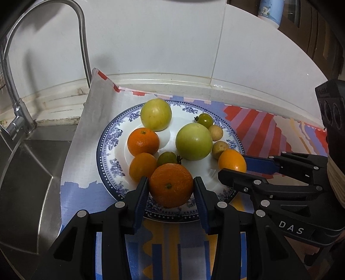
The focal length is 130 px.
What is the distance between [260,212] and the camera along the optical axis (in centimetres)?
6.2

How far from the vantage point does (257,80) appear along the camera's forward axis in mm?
249

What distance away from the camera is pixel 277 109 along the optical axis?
0.943 feet

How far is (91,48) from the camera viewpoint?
183mm

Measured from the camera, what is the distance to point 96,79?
0.534 feet

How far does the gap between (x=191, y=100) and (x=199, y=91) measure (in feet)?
0.091

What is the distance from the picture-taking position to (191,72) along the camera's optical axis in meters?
0.248

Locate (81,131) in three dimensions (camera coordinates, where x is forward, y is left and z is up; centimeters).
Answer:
(15.7, 12.7, 2.1)

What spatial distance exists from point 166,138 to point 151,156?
63 millimetres

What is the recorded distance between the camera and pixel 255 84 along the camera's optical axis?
257 millimetres

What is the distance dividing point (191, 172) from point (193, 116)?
4.61 inches

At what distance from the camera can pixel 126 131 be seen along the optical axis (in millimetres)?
202

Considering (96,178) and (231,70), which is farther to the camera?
(231,70)

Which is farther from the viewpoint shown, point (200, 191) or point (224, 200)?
point (224, 200)

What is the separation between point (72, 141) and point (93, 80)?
95mm

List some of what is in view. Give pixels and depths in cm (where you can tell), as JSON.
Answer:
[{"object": "large orange", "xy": [170, 185], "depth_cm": 10.1}, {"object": "patterned mat", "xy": [265, 129], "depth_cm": 26.0}, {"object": "mandarin", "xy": [143, 141], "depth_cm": 15.8}, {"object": "steel sink", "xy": [28, 172]}]

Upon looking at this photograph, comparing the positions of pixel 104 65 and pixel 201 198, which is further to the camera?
pixel 104 65

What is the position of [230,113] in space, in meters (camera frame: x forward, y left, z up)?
(0.274, -0.135, 0.075)
